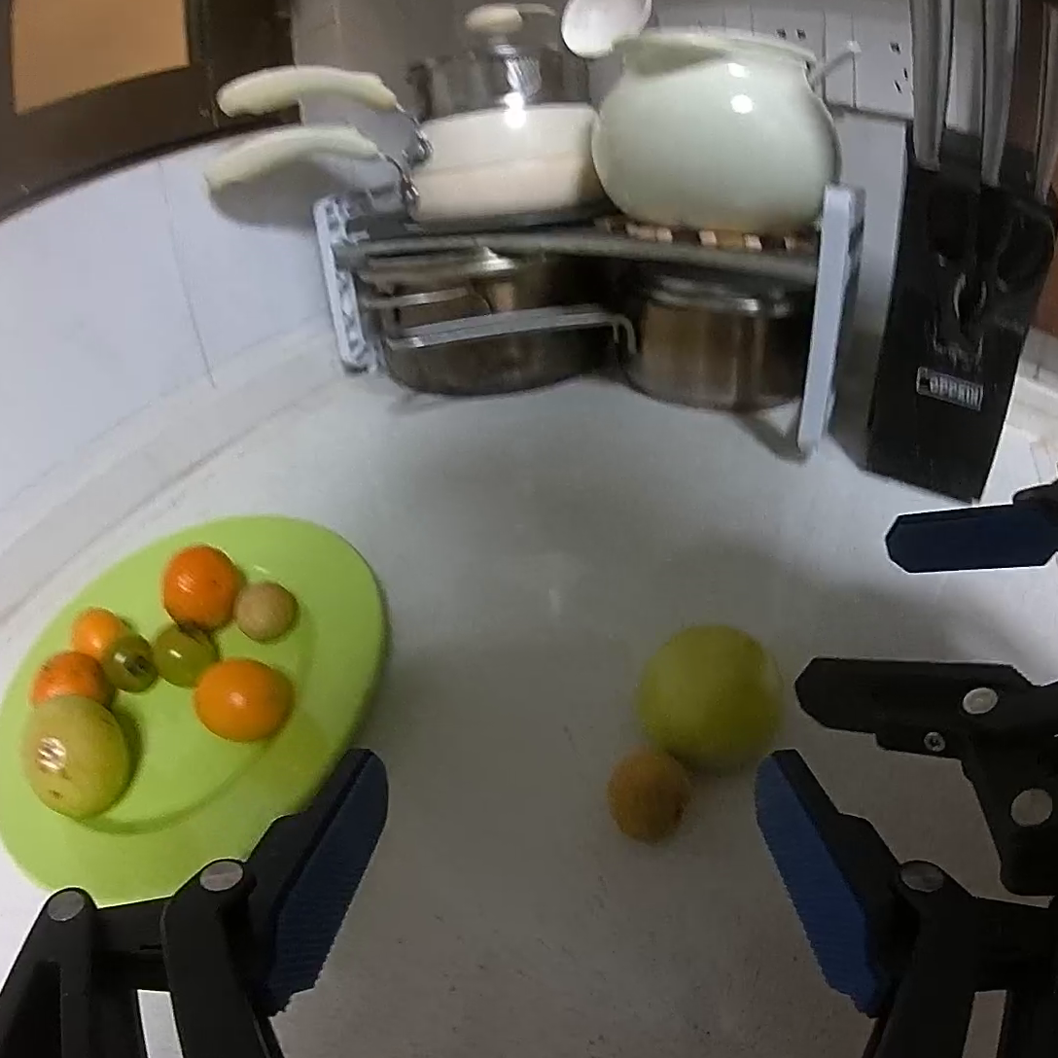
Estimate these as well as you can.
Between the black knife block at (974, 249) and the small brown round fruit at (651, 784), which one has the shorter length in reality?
small brown round fruit
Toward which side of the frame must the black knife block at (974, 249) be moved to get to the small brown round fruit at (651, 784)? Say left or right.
left
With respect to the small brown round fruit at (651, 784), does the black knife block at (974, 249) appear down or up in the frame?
up
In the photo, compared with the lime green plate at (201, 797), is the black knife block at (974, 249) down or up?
up
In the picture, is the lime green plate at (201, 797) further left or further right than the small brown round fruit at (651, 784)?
left
